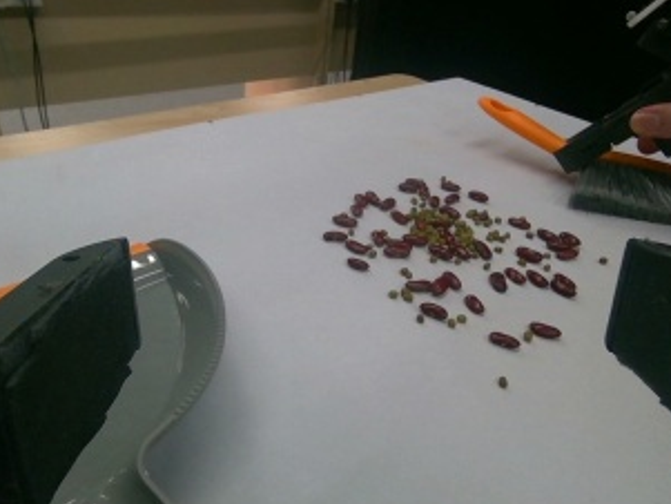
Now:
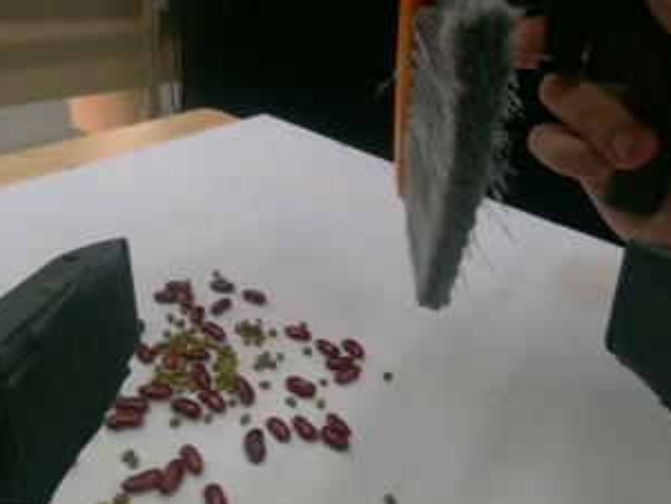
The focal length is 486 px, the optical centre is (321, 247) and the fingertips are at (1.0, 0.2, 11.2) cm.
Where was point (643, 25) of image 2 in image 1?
out of view
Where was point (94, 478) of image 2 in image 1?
[383, 279]
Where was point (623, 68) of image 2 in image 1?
out of view
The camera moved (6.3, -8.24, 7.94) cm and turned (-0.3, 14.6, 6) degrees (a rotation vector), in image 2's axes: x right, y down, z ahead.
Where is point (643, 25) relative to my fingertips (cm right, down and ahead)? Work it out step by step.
Same point in image 1: out of view, so can't triangulate
Depth: about 16.6 cm
Right of the camera: about 11.1 cm
Down from the camera: about -7.7 cm
From the fingertips = (right, down, depth) - fingertips = (11.1, -7.7, 16.6) - (1.0, 0.2, 11.2) = (10.1, -7.9, 5.4) cm
Would closing now pinch that exact spot? no
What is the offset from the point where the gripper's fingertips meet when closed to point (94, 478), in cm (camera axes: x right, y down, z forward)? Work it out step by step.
Same point in image 1: (383, 279)
Lens distortion: small
Without the rotation = (383, 279) rotated by (0.3, -14.6, -6) degrees = (262, 276)
Parallax in y = 276 - 478 = -202 px
Pixels from centre = 276 - 247 = 29 px
Depth = (focal length * move down - pixels from centre * move ahead) / parallax = (486 * (-8.24) - 29 * 7.94) / (-202) = (-4004.64 - 230.26) / (-202) = -4234.9 / (-202) = 21.0 cm
Right of the camera = (x - centre x) * depth / focal length = (94 - 321) * 21.0 / 486 = -9.8 cm
Down from the camera = (y - centre y) * depth / focal length = (478 - 247) * 21.0 / 486 = 10.0 cm
From the fingertips = (right, down, depth) - fingertips = (-9.8, 10.0, 21.0) - (1.0, 0.2, 11.2) = (-10.8, 9.8, 9.8) cm
Would closing now pinch that exact spot? no
